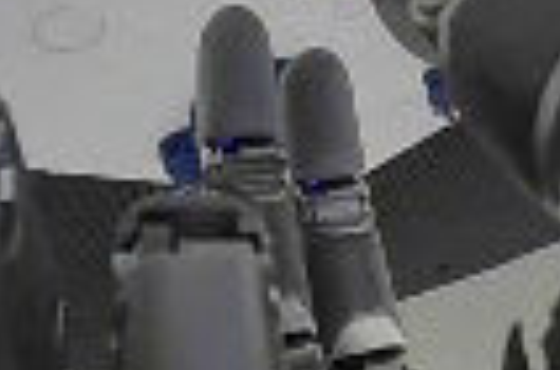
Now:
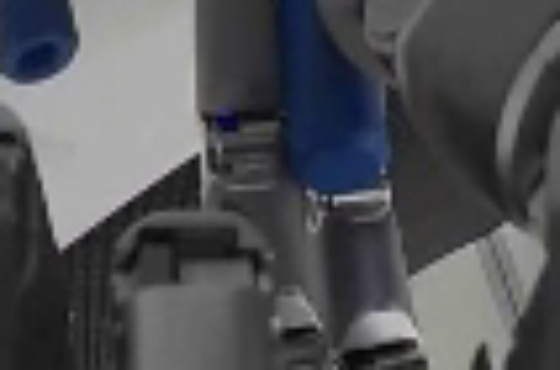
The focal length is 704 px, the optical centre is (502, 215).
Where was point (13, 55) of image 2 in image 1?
out of view
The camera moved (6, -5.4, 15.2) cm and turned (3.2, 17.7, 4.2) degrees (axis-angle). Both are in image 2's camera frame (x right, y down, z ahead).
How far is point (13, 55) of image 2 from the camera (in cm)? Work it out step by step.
In image 1: out of view, so can't triangulate
Depth ~ 8.8 cm
